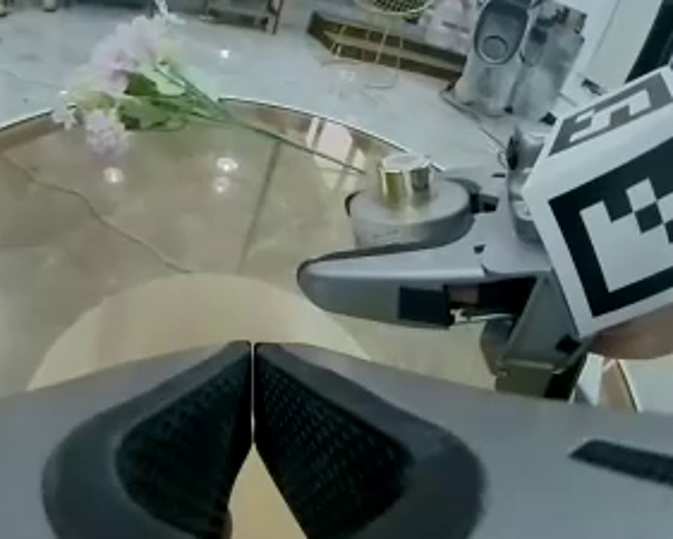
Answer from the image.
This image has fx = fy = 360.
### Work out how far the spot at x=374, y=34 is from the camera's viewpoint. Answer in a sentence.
It's about 245.1 cm away.

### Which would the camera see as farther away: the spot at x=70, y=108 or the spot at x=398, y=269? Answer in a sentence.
It's the spot at x=70, y=108.

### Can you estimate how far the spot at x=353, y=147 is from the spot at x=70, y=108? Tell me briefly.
Looks like 32.3 cm.

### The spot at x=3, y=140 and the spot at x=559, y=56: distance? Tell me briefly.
Roughly 340.0 cm.

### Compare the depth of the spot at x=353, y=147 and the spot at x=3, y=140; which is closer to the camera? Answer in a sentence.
The nearer one is the spot at x=3, y=140.

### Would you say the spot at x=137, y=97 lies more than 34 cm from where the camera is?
No

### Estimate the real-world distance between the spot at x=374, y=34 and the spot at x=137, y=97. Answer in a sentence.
They're about 281.2 cm apart.

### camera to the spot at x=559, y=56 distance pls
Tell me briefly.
Looks like 242.7 cm.

